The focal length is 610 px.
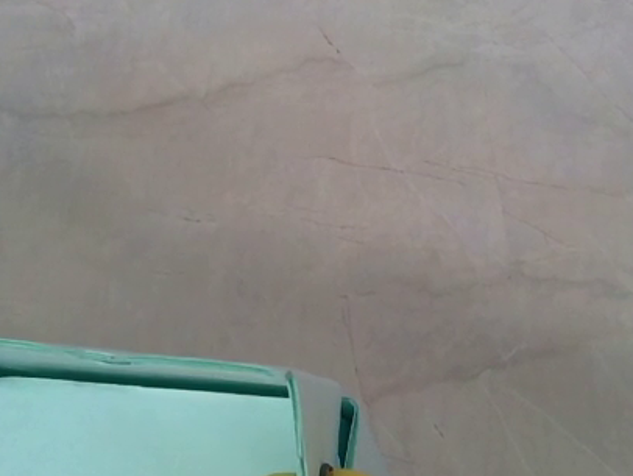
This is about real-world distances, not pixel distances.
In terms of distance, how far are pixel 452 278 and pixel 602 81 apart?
10.8cm

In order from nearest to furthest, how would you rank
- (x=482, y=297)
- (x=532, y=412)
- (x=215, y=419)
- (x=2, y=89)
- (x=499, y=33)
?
(x=215, y=419) → (x=532, y=412) → (x=482, y=297) → (x=499, y=33) → (x=2, y=89)

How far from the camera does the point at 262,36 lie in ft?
1.05

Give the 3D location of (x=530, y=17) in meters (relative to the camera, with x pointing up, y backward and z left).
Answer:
(0.099, -0.285, -0.097)

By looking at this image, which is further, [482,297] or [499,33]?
[499,33]

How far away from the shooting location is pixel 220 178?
27.6 cm

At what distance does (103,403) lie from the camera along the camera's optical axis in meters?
0.10

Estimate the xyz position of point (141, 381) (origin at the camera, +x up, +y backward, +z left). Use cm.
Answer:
(-2.7, -11.1, 3.2)

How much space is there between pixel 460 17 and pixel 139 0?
189mm

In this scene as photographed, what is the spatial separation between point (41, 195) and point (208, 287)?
0.369ft

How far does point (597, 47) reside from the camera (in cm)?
26.6

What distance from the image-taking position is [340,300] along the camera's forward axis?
0.23 meters

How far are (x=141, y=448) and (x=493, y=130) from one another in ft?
0.67

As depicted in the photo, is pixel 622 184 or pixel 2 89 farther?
pixel 2 89

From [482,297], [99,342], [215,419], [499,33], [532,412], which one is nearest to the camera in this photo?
[215,419]

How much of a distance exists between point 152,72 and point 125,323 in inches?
5.81

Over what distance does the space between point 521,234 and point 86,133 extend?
218 millimetres

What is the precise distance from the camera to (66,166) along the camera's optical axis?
0.999 feet

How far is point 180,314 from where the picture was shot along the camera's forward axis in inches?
9.53

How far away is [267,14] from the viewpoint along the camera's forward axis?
1.083ft

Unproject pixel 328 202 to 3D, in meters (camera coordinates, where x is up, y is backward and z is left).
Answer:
(0.014, -0.255, -0.005)

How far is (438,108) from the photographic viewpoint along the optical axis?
0.881ft

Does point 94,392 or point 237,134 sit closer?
point 94,392
